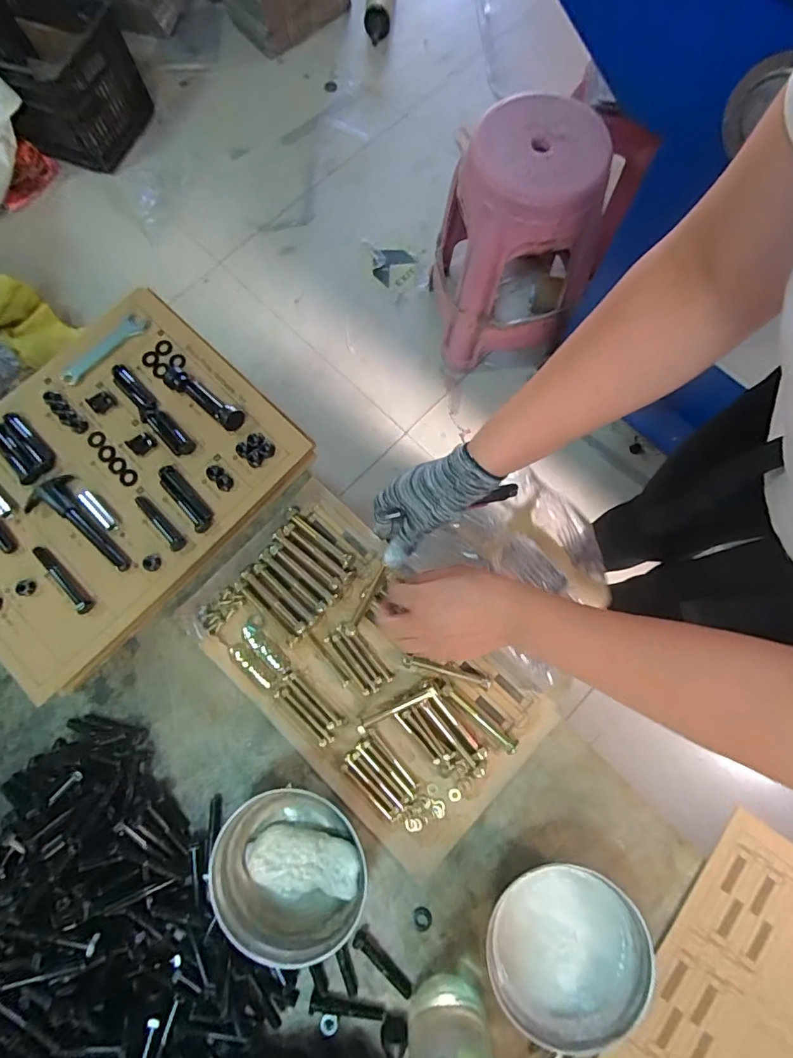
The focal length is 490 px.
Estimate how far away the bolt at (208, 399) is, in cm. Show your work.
Edges: (164, 372), (242, 426)
Actual span ≈ 10.8 cm
Span in the image = √((242 − 164)² + (426 − 372)²) = 95 px
Distance = focal length × actual span ÷ span in the image = 490 × 10.8 ÷ 95 = 55.7 cm
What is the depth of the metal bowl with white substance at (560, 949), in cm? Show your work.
Edges: (570, 864), (570, 1057)
Actual span ≈ 18.7 cm
Span in the image = 1057 − 864 = 193 px
Distance = focal length × actual span ÷ span in the image = 490 × 18.7 ÷ 193 = 47.5 cm
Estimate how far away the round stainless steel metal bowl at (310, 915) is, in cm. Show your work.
Edges: (287, 787), (287, 969)
Actual span ≈ 18.1 cm
Span in the image = 969 − 787 = 182 px
Distance = focal length × actual span ÷ span in the image = 490 × 18.1 ÷ 182 = 48.7 cm
